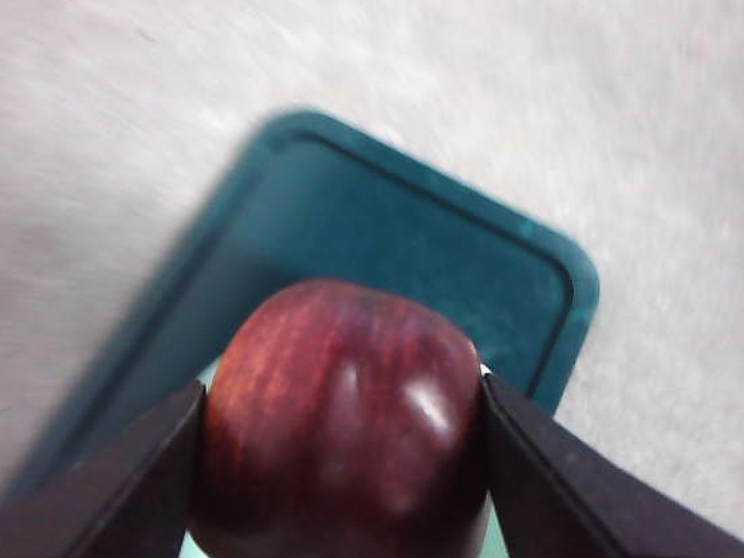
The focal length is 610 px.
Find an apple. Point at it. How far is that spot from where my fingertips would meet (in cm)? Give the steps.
Where the fingertips would meet: pixel (348, 395), depth ≈ 12.3 cm
Apple: pixel (341, 462), depth ≈ 9.4 cm
Forward = object depth - fingertip depth = 9.4 - 12.3 = -2.9 cm
Right of the fingertips ≈ -0.1 cm
Down from the fingertips ≈ 0.3 cm
Total distance = √(forward² + right² + down²) = √((-2.9)² + (-0.1)² + 0.3²) = 2.9 cm
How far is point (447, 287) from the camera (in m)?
0.256
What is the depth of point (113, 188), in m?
0.267
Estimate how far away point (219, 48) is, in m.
0.296
